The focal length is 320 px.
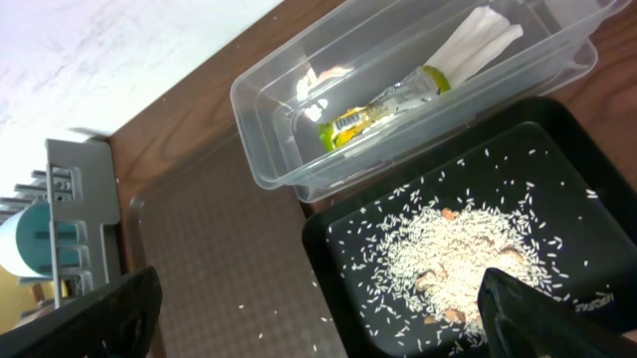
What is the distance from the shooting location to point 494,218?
0.993 feet

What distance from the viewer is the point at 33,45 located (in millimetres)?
398

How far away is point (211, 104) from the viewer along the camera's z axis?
49.2 cm

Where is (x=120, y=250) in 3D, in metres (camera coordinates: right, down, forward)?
(-0.318, 0.118, 0.523)

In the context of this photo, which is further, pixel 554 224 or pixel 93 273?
pixel 93 273

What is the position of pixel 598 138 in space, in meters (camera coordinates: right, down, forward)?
(0.249, -0.034, 0.281)

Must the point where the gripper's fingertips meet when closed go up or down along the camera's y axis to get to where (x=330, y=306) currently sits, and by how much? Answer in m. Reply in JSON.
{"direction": "down", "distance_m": 0.099}

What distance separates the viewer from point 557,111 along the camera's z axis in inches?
10.81

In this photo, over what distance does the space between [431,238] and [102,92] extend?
0.519 metres

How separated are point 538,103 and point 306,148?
0.243 m

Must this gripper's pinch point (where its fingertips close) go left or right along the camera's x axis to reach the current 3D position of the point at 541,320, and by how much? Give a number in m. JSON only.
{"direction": "right", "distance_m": 0.049}

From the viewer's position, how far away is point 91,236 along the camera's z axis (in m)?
0.487

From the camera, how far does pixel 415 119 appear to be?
266mm

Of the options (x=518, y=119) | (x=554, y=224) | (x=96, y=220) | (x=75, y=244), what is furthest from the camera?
(x=96, y=220)

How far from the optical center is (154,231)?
50.0 cm

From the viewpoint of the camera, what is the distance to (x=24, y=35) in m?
0.384

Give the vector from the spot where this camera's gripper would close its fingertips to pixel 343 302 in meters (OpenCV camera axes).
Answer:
(0.031, 0.100, 0.252)

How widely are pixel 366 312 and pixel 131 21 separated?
458 millimetres

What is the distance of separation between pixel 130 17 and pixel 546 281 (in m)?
0.543

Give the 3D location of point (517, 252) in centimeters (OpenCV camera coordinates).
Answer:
(18.3, 6.7, 29.0)

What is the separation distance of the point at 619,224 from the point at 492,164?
0.106 metres

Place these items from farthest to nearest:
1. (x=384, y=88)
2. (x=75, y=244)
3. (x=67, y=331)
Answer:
(x=75, y=244)
(x=384, y=88)
(x=67, y=331)

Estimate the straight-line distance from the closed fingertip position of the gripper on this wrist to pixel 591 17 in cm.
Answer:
25.9

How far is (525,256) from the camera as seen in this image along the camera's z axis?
28.8 centimetres

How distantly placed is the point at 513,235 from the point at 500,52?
0.175 metres

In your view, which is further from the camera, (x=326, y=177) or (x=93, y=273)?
(x=93, y=273)

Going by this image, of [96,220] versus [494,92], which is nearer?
[494,92]
